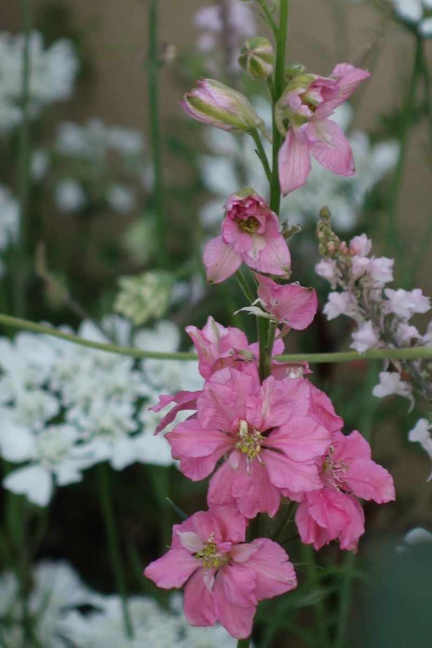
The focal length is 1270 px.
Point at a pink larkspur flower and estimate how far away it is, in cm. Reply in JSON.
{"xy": [253, 439], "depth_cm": 27.9}
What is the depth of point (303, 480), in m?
0.27
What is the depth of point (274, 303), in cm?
27.8
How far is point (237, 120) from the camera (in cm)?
28.3
